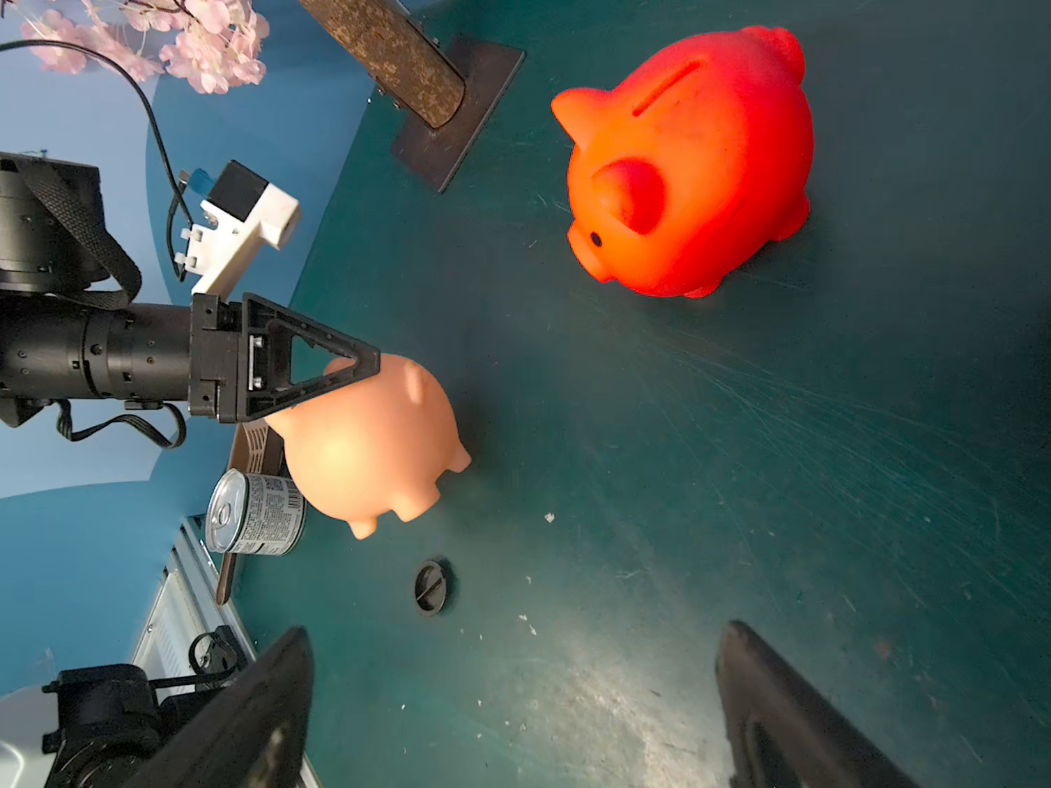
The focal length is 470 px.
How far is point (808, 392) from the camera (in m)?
0.231
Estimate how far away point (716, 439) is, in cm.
25.2
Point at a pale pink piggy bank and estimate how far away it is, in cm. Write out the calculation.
Location: (371, 439)
Endpoints: (299, 489), (451, 408)
Size in pixels = √((451 − 299)² + (489 − 408)²) = 172 px
Actual size ≈ 10.8 cm
Depth = focal length × actual size / size in pixels = 470 × 10.8 / 172 = 29.5 cm
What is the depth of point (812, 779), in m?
0.070
